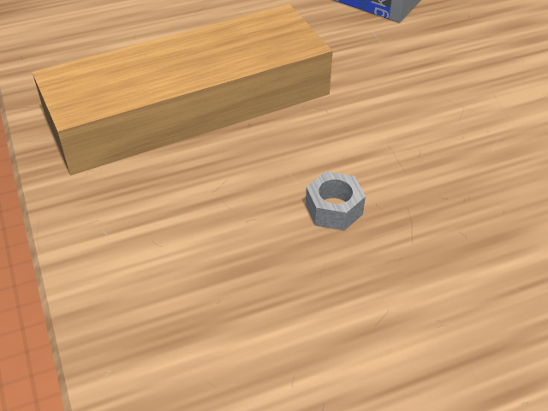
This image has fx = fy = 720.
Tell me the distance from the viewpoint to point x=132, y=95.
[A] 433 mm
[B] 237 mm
[B] 237 mm
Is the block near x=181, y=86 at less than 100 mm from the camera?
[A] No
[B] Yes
[A] No
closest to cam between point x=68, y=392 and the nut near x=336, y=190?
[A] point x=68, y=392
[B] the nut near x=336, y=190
[A] point x=68, y=392
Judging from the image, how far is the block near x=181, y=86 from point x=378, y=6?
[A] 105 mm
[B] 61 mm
[A] 105 mm
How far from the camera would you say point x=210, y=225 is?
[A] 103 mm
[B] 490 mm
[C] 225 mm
[C] 225 mm
